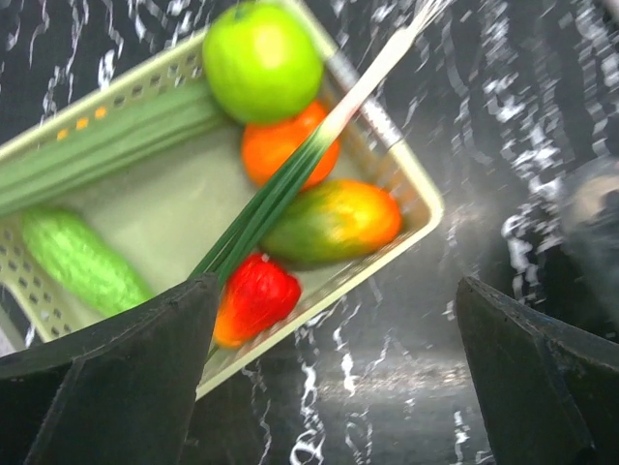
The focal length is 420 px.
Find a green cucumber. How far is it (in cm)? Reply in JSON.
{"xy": [84, 262], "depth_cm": 30.7}
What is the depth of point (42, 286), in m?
0.32
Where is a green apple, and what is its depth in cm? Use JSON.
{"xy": [261, 60], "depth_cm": 26.2}
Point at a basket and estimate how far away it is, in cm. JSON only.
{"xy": [423, 199], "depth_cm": 29.7}
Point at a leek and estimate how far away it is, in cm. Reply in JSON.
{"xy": [278, 193], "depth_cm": 29.3}
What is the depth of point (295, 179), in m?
0.29
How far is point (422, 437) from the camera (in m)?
0.36
